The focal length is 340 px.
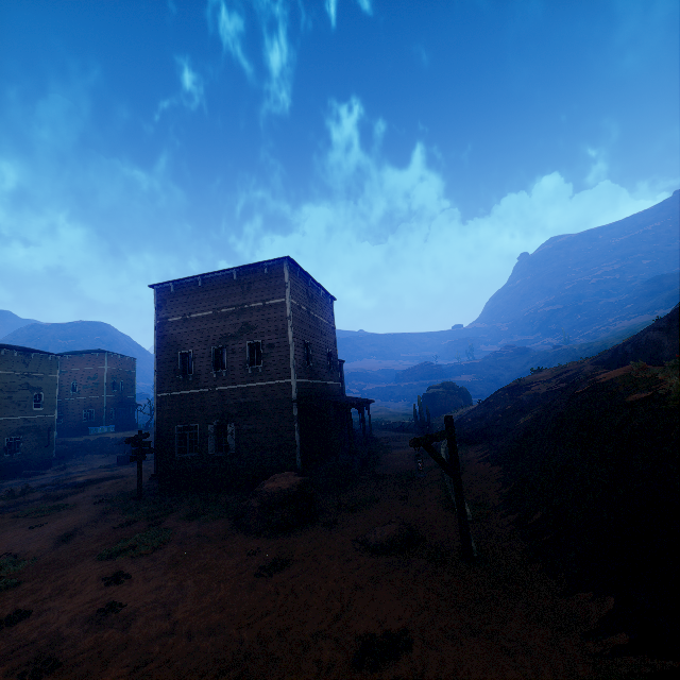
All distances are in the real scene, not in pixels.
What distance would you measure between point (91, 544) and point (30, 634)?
5.14 meters

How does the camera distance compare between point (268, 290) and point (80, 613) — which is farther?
point (268, 290)

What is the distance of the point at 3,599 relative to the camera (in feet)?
26.3

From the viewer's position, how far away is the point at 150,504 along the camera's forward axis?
1530cm

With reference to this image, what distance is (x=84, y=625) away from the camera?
6.59 metres

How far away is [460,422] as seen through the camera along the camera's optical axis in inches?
1093

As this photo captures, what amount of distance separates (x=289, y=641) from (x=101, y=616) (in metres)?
4.19

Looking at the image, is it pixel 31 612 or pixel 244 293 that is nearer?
pixel 31 612

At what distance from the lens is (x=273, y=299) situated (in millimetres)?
17016

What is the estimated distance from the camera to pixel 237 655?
5430 millimetres

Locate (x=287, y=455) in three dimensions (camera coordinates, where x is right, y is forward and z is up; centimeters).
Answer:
(-243, 1570, -532)

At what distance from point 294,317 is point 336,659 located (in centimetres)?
1366

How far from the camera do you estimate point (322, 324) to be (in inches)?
850

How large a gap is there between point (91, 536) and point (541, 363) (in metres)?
81.1

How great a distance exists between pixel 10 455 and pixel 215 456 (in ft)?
86.6

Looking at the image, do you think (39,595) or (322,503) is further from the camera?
(322,503)

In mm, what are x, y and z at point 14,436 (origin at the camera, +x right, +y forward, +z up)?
(-28899, 30172, -8533)

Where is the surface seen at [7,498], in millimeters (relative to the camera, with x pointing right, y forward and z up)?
(-19363, 19828, -9263)

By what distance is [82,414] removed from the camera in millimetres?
45875

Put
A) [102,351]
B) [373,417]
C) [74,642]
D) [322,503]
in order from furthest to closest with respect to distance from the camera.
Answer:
[373,417] → [102,351] → [322,503] → [74,642]

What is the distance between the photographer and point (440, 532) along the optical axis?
29.2 feet

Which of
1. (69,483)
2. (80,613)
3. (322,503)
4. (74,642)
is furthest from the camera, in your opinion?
(69,483)

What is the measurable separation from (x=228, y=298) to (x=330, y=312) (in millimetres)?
8027
